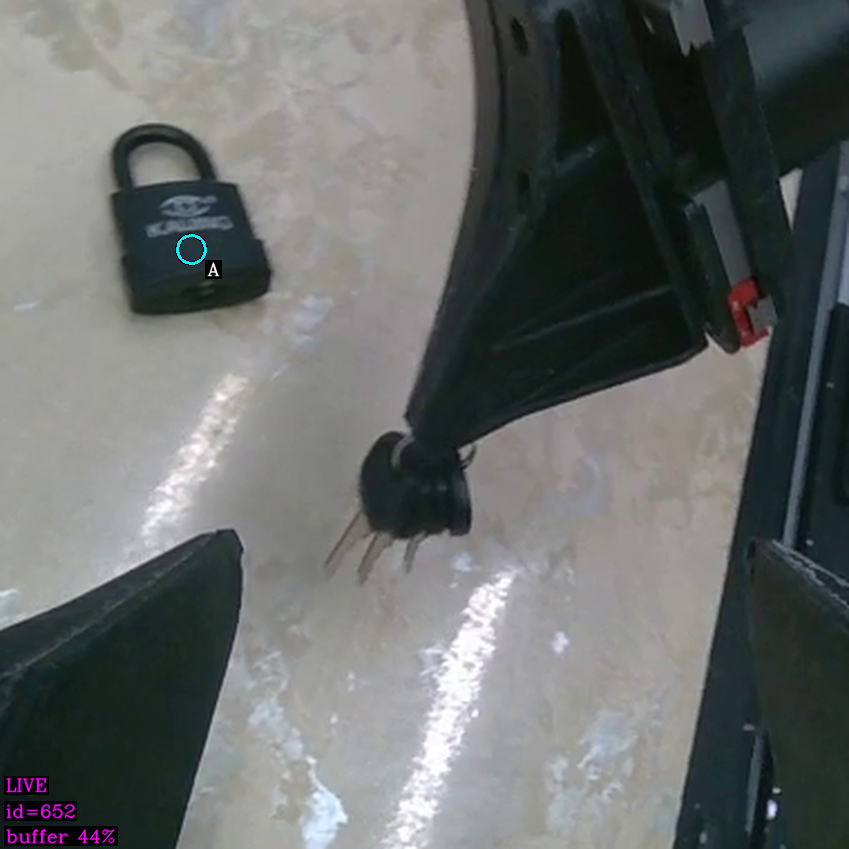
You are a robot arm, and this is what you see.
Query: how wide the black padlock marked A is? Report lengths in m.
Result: approx. 0.051 m
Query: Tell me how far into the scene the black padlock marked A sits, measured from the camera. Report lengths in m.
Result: approx. 0.345 m
